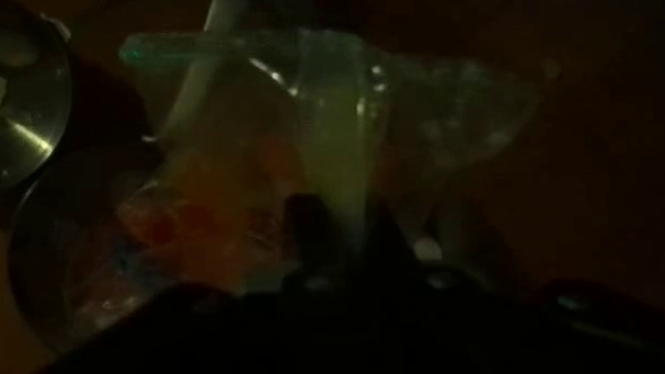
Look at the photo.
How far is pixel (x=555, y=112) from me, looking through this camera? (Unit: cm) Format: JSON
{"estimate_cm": 34.0}
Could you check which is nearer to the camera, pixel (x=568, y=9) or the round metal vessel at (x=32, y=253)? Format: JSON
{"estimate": "round metal vessel at (x=32, y=253)"}
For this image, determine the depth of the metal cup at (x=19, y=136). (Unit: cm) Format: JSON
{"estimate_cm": 24.4}
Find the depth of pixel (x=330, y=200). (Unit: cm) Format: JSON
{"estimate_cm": 16.6}
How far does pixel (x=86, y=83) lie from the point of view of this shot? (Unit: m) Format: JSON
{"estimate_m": 0.260}
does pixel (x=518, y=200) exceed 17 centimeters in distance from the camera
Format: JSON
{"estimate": true}
